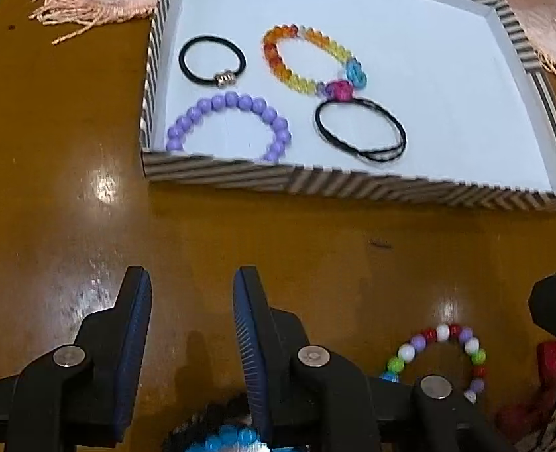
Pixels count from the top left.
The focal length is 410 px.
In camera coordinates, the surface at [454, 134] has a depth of 0.284 m.
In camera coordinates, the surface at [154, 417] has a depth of 0.180 m.
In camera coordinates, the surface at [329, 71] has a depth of 0.277 m.
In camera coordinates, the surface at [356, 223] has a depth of 0.243 m.
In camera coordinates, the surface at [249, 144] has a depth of 0.241 m.
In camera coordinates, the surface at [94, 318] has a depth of 0.091 m.
